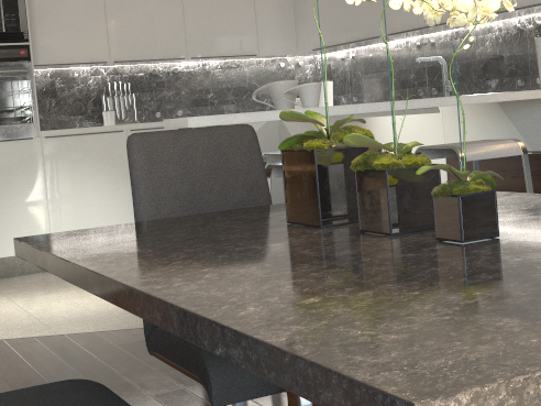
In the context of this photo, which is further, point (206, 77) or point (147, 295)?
point (206, 77)

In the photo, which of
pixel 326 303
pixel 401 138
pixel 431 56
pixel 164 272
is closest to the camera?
pixel 326 303

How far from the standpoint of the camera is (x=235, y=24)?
7770 mm

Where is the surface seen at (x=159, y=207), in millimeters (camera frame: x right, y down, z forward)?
(-286, 10, 2560)

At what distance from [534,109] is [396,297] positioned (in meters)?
3.98

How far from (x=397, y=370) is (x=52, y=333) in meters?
4.25

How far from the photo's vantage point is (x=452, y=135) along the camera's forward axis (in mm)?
5555

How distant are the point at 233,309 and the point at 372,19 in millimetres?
5963

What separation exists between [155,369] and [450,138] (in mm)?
2437

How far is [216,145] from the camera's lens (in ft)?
8.70

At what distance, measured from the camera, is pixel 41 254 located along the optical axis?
1.92 metres

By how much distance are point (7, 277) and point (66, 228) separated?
0.52 m

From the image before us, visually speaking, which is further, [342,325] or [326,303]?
[326,303]

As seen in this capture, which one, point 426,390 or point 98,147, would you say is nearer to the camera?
point 426,390

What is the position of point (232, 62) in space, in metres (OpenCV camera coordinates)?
(-0.31, -1.18, 8.14)

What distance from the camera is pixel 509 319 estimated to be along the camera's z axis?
96 cm

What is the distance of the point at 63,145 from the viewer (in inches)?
275

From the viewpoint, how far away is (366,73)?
7.66 meters

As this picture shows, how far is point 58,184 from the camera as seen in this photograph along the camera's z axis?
700cm

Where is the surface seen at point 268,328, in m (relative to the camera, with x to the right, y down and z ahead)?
(0.00, 0.13, 1.02)

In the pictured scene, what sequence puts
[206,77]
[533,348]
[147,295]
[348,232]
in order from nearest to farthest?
1. [533,348]
2. [147,295]
3. [348,232]
4. [206,77]

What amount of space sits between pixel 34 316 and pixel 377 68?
11.2 ft

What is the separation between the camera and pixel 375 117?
249 inches
